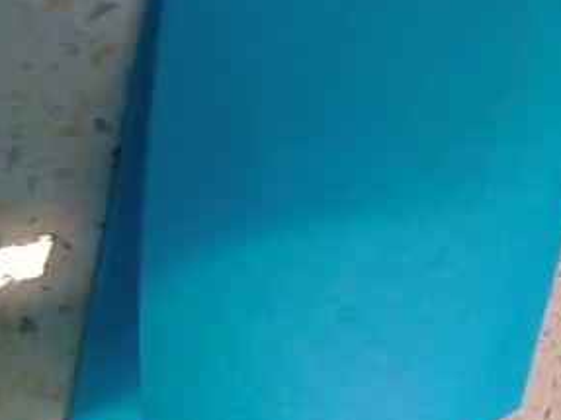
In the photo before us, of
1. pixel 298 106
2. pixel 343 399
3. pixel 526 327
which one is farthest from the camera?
pixel 526 327

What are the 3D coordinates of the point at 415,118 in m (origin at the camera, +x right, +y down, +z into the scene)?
(0.022, -0.015, 0.121)

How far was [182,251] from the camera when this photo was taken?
0.105 m

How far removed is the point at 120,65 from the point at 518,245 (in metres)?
0.096

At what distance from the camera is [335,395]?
13.6 cm

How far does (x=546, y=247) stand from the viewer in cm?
16.1

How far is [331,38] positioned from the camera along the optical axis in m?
0.106

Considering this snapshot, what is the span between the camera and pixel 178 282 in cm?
10.7

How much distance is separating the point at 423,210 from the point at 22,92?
0.070 metres

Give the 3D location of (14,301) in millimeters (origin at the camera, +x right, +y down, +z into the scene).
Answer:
(-31, 11, 95)

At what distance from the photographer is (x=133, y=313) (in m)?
0.105

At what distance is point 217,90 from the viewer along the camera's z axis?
0.099m

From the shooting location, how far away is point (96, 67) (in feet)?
0.294

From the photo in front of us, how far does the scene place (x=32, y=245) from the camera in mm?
93

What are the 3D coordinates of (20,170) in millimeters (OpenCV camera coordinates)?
(-28, -4, 89)

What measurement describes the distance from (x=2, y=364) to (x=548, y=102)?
103 mm

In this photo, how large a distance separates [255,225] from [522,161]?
6.1 centimetres

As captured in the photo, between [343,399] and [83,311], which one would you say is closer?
[83,311]

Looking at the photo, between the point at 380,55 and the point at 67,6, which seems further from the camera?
the point at 380,55

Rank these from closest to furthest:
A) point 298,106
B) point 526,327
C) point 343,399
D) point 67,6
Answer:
point 67,6 → point 298,106 → point 343,399 → point 526,327

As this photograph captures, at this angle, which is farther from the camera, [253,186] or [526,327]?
[526,327]

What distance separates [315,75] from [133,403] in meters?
0.053
